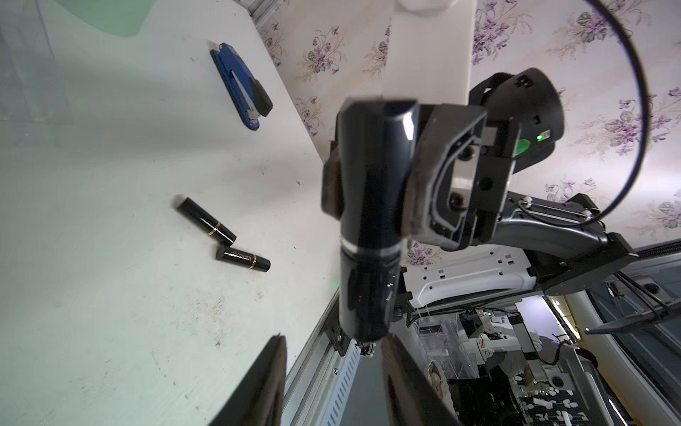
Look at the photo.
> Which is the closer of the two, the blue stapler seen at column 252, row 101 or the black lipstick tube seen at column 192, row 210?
The black lipstick tube, it seems.
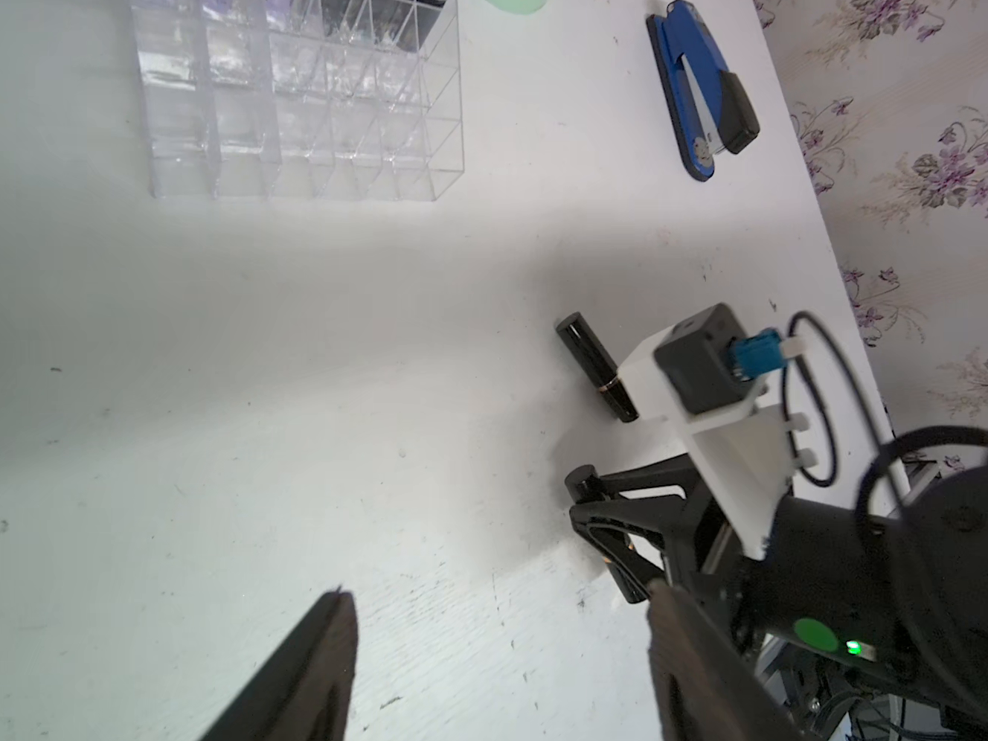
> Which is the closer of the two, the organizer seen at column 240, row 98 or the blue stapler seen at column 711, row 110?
The organizer, it seems.
